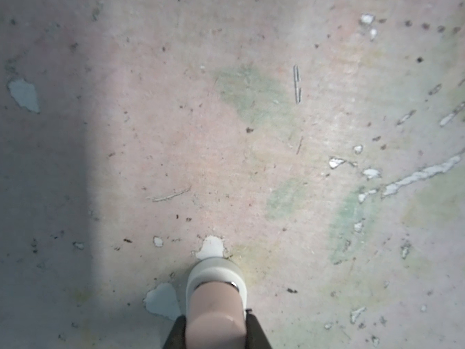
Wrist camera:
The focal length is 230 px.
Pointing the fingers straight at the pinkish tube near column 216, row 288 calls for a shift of 2 millimeters to the right and 19 millimeters up.
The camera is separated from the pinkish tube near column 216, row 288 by 87 millimeters.
